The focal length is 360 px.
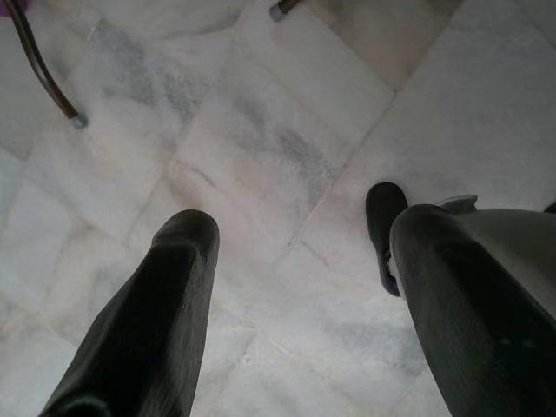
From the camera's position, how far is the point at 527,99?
544 mm

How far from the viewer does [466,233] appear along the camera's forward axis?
3.28 inches

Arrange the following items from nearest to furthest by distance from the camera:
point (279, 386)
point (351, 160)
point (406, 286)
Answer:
1. point (406, 286)
2. point (351, 160)
3. point (279, 386)

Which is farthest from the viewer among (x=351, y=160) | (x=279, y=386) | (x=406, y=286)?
(x=279, y=386)

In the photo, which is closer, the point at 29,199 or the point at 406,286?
the point at 406,286

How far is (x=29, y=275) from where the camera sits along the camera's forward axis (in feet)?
2.35

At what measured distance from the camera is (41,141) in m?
0.68

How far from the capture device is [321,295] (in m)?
0.62

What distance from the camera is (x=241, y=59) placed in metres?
0.60

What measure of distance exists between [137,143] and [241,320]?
1.237 feet

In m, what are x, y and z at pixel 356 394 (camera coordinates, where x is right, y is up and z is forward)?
(0.133, -0.333, 0.624)

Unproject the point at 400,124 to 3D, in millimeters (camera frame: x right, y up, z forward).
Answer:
(193, 135, 574)

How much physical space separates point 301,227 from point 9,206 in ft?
1.95

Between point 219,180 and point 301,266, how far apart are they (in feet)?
0.69

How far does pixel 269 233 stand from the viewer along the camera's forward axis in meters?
0.62

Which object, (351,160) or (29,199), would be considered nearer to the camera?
(351,160)

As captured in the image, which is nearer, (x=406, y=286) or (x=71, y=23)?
(x=406, y=286)

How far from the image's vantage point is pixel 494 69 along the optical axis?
1.798ft

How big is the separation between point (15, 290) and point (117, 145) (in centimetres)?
38.7

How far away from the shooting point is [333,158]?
0.59 m

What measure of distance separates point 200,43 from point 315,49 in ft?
0.67

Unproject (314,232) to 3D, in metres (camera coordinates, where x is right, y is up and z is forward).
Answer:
(0.058, -0.043, 0.611)

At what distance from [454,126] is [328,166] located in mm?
209
